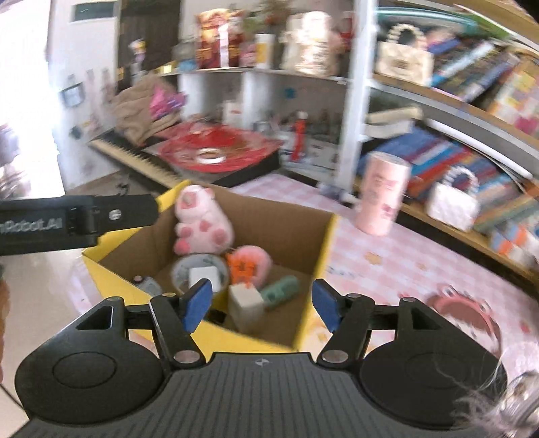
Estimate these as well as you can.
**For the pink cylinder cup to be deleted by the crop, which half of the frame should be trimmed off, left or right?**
Right.

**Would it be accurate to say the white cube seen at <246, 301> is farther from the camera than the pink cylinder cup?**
No.

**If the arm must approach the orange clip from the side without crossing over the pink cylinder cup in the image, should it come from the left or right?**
Left.

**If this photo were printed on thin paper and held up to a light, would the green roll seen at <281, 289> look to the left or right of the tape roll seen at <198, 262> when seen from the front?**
Right.

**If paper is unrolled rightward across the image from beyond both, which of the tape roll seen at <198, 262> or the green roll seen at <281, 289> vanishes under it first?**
The tape roll.

